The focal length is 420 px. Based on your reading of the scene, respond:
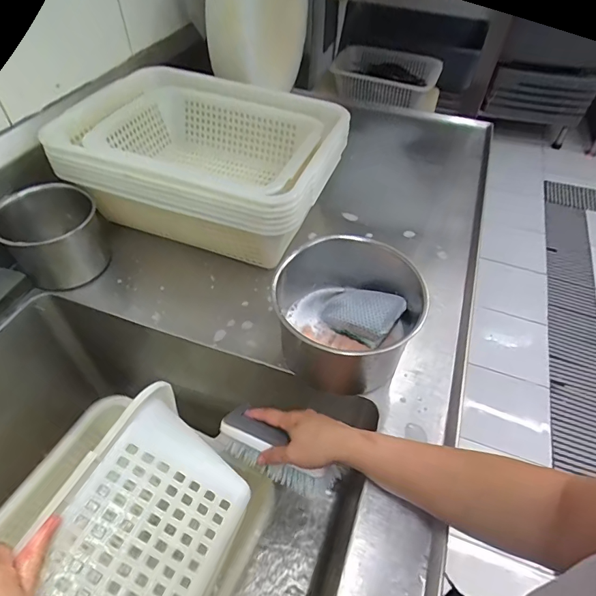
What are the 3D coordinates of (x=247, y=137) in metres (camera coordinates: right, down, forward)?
(-0.093, -0.297, 0.769)

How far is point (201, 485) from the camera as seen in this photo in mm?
346

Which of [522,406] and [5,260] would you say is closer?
[5,260]

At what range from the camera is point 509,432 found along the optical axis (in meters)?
1.602

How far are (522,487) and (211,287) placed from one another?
0.462 meters

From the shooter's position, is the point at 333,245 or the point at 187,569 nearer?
the point at 187,569

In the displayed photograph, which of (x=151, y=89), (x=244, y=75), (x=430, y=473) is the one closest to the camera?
(x=430, y=473)

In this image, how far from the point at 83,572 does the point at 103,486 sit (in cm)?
5.5

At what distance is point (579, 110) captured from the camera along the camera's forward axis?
204.7 centimetres

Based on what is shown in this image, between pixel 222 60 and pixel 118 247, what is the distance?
476mm

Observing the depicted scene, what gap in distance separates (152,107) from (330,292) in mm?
485

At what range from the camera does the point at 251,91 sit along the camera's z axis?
28.91 inches

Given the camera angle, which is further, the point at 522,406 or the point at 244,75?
the point at 522,406

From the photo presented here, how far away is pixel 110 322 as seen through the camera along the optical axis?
0.614 meters

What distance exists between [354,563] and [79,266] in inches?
21.02

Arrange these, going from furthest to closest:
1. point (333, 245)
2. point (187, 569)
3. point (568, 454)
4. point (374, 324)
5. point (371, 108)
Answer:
point (568, 454) → point (371, 108) → point (333, 245) → point (374, 324) → point (187, 569)

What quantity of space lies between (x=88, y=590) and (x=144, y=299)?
1.301ft

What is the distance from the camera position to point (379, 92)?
1.444 m

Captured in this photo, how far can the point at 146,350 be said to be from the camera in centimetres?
65.4

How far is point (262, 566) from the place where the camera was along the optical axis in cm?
69.2

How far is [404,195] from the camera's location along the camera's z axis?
3.453ft

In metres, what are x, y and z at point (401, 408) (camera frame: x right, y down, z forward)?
(0.126, 0.135, 0.508)

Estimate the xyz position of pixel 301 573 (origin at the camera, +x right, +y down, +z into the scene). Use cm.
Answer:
(0.5, 45.7, 69.1)
